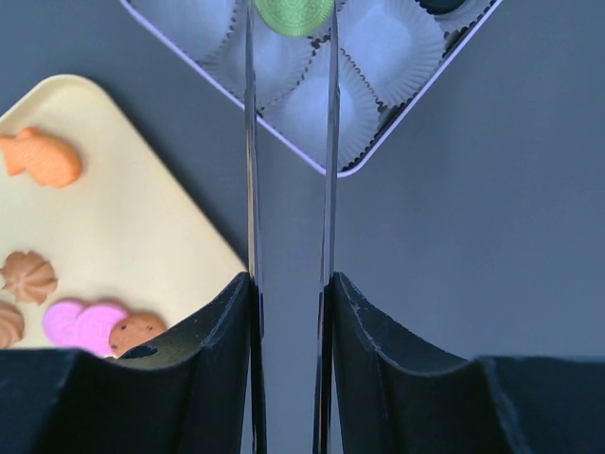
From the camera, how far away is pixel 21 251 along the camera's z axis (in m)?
0.292

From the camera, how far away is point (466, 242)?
0.293 m

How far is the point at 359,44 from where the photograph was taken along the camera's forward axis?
9.99 inches

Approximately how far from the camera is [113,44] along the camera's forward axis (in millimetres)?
264

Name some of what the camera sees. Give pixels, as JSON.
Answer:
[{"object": "green cookie", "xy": [293, 9]}]

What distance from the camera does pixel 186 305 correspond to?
301 millimetres

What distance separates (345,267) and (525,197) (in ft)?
0.494

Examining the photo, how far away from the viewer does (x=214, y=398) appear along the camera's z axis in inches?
2.75

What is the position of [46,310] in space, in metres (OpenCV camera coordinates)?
(-0.206, 0.068, 0.295)

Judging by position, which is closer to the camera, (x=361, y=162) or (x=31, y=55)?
(x=361, y=162)

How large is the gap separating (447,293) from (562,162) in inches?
5.24

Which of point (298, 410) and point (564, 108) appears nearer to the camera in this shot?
point (564, 108)

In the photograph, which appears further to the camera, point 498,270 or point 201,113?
point 498,270

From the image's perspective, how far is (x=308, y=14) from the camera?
0.194 m

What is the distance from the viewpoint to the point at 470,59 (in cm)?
26.6

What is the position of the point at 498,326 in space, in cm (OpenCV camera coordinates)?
(16.4, 8.4, 30.7)

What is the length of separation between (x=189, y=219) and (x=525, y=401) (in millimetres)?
278

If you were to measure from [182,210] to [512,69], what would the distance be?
10.49 inches
